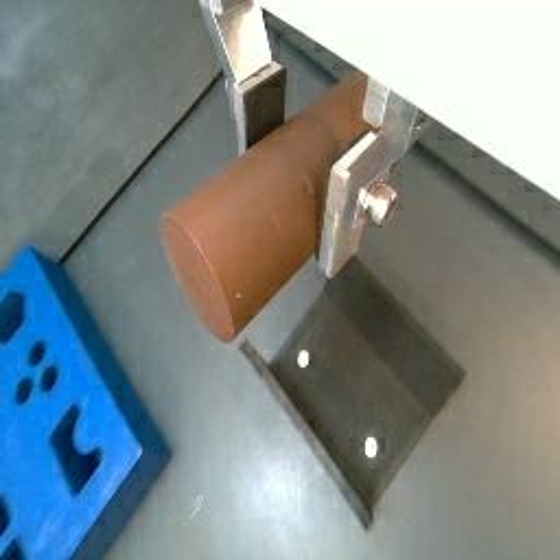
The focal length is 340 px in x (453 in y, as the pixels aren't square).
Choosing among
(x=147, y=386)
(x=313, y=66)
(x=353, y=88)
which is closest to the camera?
(x=353, y=88)

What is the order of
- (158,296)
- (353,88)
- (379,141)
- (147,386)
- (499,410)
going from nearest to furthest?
(379,141), (353,88), (499,410), (147,386), (158,296)

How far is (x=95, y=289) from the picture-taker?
0.39 meters

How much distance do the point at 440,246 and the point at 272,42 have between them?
0.28m

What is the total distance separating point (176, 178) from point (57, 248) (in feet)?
0.50

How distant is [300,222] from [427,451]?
8.36 inches

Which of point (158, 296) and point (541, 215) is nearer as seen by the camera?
point (541, 215)

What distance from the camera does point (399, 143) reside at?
0.359 ft

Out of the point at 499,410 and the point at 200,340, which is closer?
the point at 499,410

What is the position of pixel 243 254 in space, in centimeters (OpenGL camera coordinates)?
(-1.0, 0.7, -11.3)

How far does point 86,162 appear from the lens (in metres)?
0.39

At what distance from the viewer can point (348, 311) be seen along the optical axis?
29.9 cm

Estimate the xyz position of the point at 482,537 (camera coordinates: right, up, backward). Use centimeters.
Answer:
(14.9, -13.7, -24.3)

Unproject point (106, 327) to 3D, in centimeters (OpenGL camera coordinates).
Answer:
(-18.1, -3.6, -36.9)

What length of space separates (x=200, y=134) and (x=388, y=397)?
12.06 inches

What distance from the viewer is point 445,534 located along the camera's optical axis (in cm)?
24.8

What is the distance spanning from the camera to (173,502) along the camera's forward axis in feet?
0.99

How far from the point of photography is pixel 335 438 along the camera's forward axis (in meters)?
0.28

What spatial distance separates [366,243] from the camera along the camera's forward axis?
0.33 m

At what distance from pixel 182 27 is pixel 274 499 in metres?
0.39

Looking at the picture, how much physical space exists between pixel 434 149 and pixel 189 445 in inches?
12.16

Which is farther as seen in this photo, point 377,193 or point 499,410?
point 499,410

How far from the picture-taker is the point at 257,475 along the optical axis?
0.29 meters
